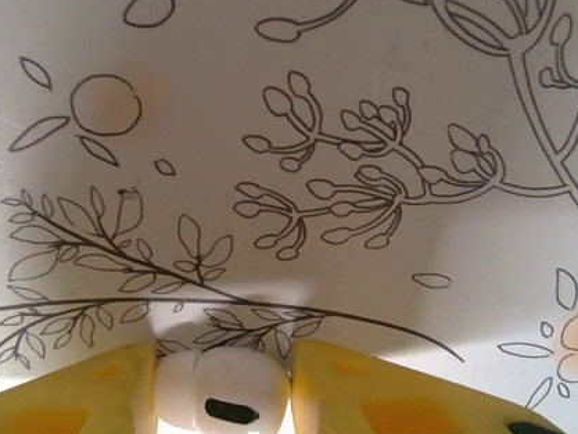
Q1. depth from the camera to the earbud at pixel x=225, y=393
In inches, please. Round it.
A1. 3 in.

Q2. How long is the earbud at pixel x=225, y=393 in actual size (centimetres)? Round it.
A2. 2 cm.

